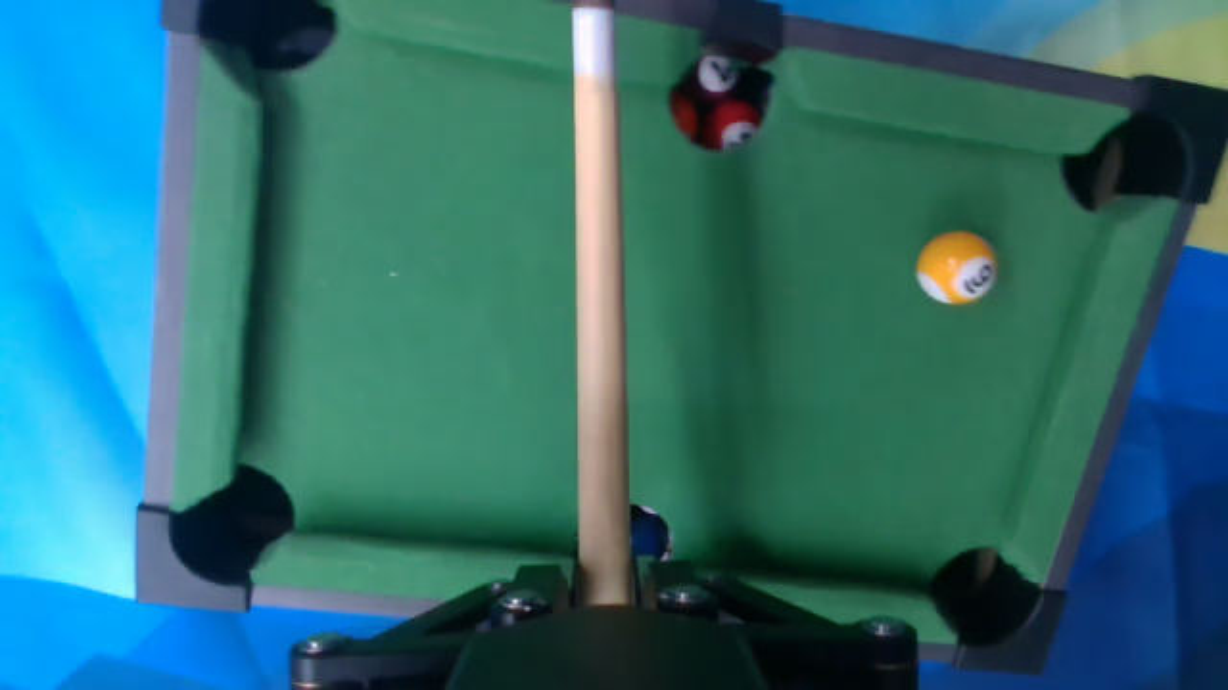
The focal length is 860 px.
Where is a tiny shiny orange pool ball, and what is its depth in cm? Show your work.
Position in the image: (956, 265)
Edges: (957, 232), (957, 303)
Size in pixels = 303 - 232 = 71 px
Real size ≈ 2.4 cm
Distance = focal length × real size / size in pixels = 860 × 2.4 / 71 = 29.1 cm
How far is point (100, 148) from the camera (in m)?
0.331
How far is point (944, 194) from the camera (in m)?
0.312
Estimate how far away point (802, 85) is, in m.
0.280
